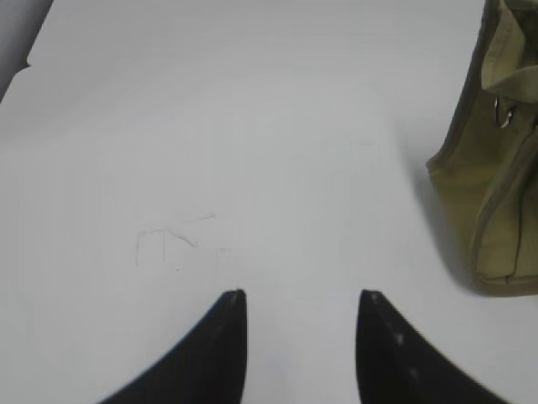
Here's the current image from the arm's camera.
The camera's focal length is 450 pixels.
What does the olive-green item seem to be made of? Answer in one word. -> Fabric
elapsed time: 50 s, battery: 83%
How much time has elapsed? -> 50 seconds
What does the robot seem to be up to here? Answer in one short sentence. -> It seems to be getting ready to handle the item at the right edge of the white surface.
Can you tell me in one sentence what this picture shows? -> Two dark gripper fingers point over a scuffed white surface, with an olive-green bag-like item with dark trim partly visible on the right.
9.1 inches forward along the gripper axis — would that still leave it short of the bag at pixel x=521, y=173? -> No.
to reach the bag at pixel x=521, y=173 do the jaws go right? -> Yes.
